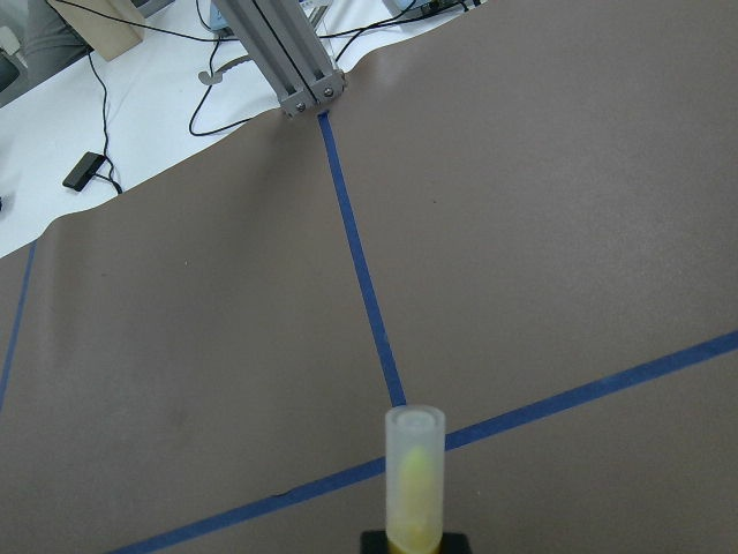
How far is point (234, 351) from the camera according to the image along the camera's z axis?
0.443 metres

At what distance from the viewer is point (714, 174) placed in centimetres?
35.3

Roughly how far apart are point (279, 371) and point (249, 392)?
0.029 m

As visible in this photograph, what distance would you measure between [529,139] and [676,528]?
0.287 meters

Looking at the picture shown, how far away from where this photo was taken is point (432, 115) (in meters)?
0.485

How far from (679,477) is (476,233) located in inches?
8.01

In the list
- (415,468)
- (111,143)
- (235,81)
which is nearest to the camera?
(415,468)

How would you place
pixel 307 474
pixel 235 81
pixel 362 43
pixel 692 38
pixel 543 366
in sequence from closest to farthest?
pixel 543 366 < pixel 307 474 < pixel 692 38 < pixel 362 43 < pixel 235 81

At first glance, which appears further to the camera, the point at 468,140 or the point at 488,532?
the point at 468,140

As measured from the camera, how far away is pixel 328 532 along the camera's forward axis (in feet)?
1.112

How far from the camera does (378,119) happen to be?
1.679 feet

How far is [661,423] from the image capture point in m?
0.295

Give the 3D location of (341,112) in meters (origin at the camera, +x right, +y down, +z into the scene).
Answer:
(-0.028, -0.165, 0.539)

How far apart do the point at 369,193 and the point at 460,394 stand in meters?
0.202

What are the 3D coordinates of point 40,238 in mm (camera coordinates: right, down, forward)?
(-402, -45, 650)

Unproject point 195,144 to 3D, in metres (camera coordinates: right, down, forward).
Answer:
(-0.264, -0.198, 0.809)

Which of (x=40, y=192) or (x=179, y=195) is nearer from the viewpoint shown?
(x=179, y=195)

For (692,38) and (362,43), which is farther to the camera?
(362,43)

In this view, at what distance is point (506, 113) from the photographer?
451 millimetres

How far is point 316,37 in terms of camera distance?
0.503 metres

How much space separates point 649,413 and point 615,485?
45 millimetres

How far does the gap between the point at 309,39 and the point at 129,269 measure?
0.294 meters

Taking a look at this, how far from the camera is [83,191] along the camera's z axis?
0.873 metres
